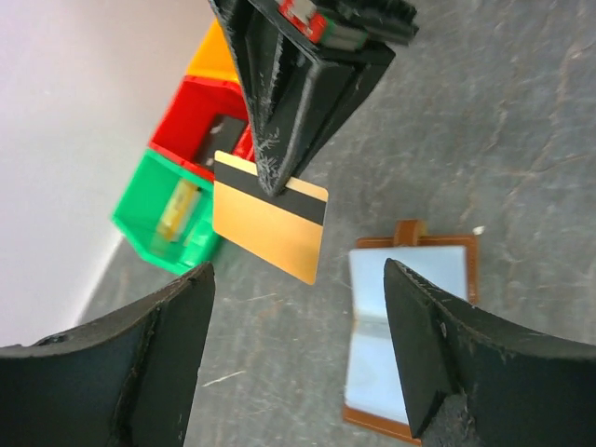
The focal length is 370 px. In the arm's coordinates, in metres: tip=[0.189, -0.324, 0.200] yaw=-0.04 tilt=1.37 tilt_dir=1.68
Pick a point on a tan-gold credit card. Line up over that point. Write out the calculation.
Tan-gold credit card: pixel (277, 228)
Where the gripper would land: (445, 332)
Gap right in the image ≈ -0.030 m
Gap up in the image ≈ 0.037 m
Image right, in the arm's axes = (cos(yaw), sin(yaw)) = (cos(-0.04), sin(-0.04)) = (0.999, -0.040)
Image up, in the arm's axes = (-sin(yaw), cos(yaw)) = (0.040, 0.999)
Move = gap right · image right + gap up · image up = -0.030 · (0.999, -0.040) + 0.037 · (0.040, 0.999) = (-0.028, 0.038) m
Target = tip + move = (0.189, -0.324) + (-0.028, 0.038) = (0.161, -0.286) m
Length of the move = √((-0.028)² + 0.038²) = 0.047 m
Lined up before the move (within 0.02 m)? 0.047 ≥ 0.02, so no
